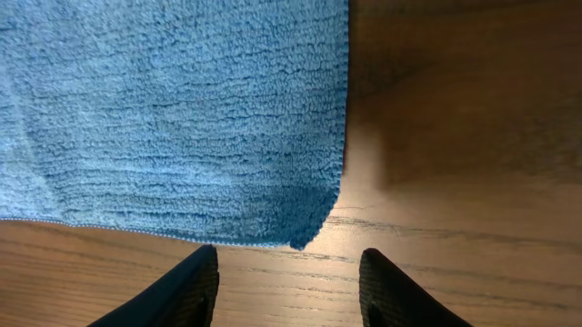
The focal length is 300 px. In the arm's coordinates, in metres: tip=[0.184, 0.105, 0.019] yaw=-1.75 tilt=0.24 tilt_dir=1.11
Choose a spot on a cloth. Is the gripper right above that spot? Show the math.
Cloth: at (173, 96)
Spot straight below the gripper: (293, 252)
Error right in the picture: about -0.056 m
Error up in the picture: about 0.049 m
Picture right, in the arm's axes = (cos(yaw), sin(yaw)) = (cos(-1.75), sin(-1.75)) = (-0.178, -0.984)
Picture up, in the arm's axes = (-sin(yaw), cos(yaw)) = (0.984, -0.178)
Move = error right * picture right + error up * picture up = -0.056 * (-0.178, -0.984) + 0.049 * (0.984, -0.178) = (0.058, 0.046) m
Target = tip + move = (0.184, 0.105) + (0.058, 0.046) = (0.242, 0.151) m
Distance to move = sqrt(0.058^2 + 0.046^2) = 0.074 m
Lined up (within 0.02 m)? 0.074 >= 0.02, so no
